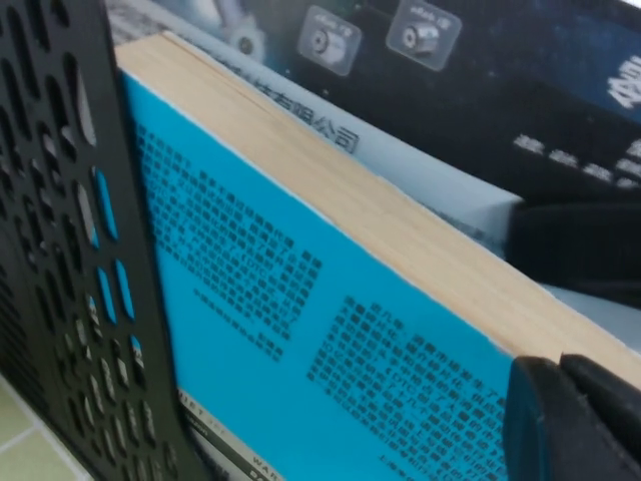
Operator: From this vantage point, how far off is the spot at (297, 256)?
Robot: 15 centimetres
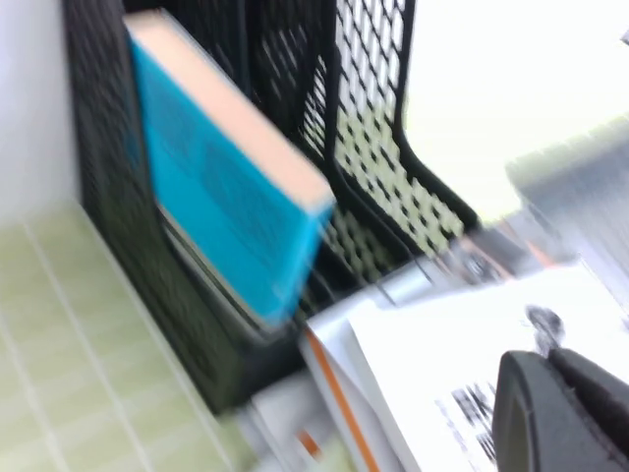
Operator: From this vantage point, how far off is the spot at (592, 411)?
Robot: 9 centimetres
